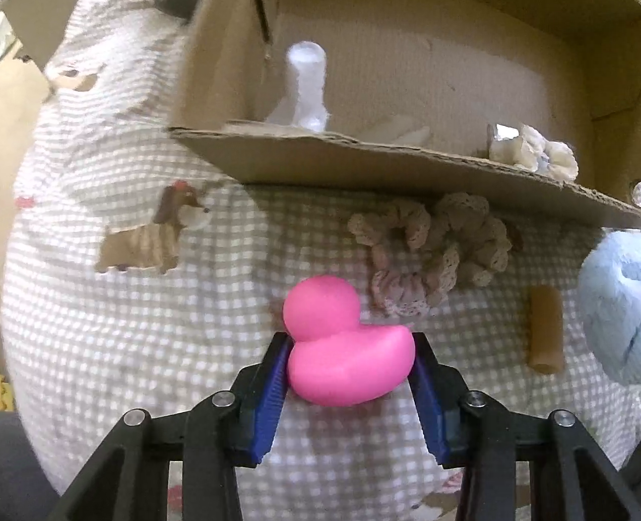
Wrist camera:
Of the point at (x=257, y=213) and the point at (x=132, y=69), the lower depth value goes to the point at (x=257, y=213).
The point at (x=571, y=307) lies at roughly 14.6 centimeters from the camera.
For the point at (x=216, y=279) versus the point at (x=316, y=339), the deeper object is the point at (x=216, y=279).
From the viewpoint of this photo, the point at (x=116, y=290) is 13.6 centimeters away.
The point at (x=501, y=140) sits 16.2 centimeters from the camera.
